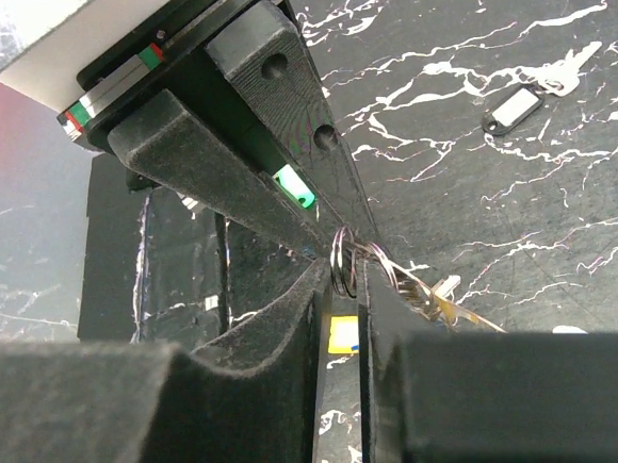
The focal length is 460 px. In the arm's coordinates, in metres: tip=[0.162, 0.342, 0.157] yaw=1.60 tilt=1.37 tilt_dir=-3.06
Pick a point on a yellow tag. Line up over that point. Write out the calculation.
Yellow tag: pixel (342, 335)
Spot straight below the gripper: (420, 352)
Error right in the picture ≈ -0.048 m
Error up in the picture ≈ 0.012 m
Picture right, in the arm's axes = (cos(yaw), sin(yaw)) = (cos(1.60), sin(1.60)) = (-0.029, 1.000)
Picture up, in the arm's axes = (-sin(yaw), cos(yaw)) = (-1.000, -0.029)
Move = error right · picture right + error up · picture up = -0.048 · (-0.029, 1.000) + 0.012 · (-1.000, -0.029) = (-0.011, -0.048) m
New position = tip + move = (0.162, 0.342) + (-0.011, -0.048) = (0.151, 0.294) m
Length of the move = √((-0.011)² + (-0.048)²) = 0.049 m
Lined up before the move (within 0.02 m)? 0.049 ≥ 0.02, so no
